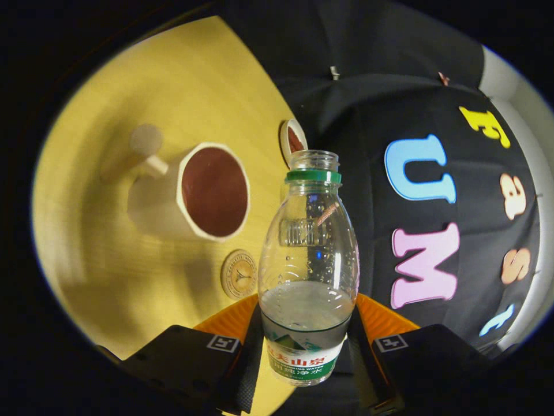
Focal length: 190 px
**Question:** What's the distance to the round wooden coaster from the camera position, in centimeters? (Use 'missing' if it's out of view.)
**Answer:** The camera is 30.0 cm from the round wooden coaster.

